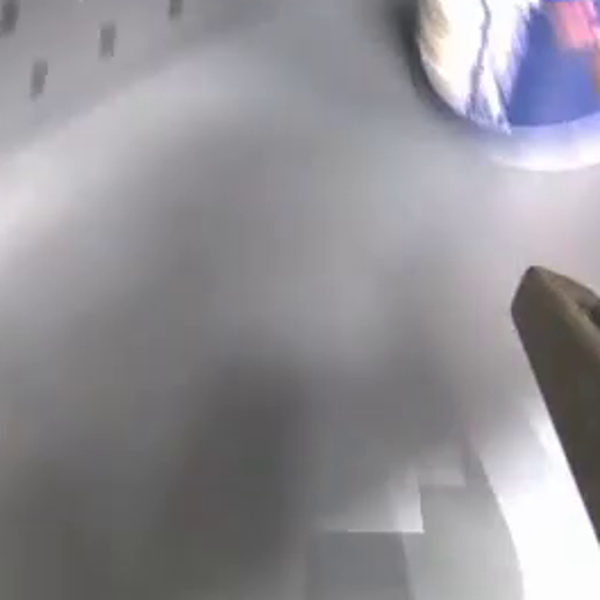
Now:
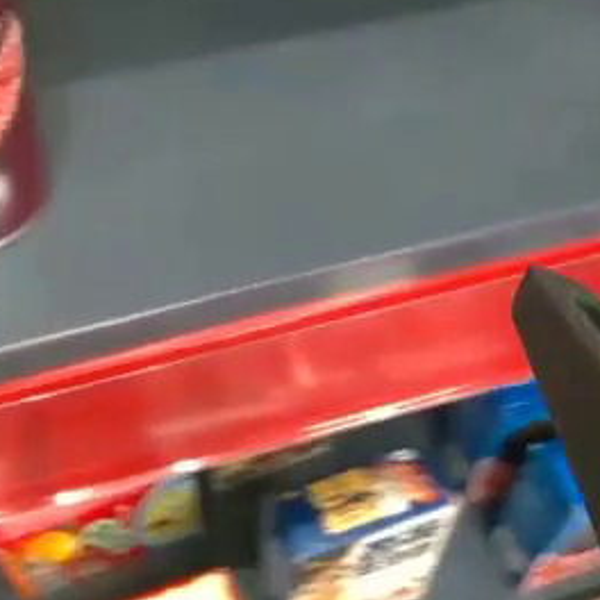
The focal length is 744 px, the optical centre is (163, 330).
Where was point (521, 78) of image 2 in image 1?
out of view
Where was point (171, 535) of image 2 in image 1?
out of view
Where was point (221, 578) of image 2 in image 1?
out of view
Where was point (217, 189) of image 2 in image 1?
out of view
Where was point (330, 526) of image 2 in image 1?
out of view
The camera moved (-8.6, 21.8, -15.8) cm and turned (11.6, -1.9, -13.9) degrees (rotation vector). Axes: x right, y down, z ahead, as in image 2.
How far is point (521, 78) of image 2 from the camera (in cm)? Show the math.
Match in image 1: out of view, so can't triangulate
Depth by eye ≈ 27.0 cm
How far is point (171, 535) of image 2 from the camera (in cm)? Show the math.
Match in image 1: out of view, so can't triangulate
Depth by eye ≈ 54.0 cm
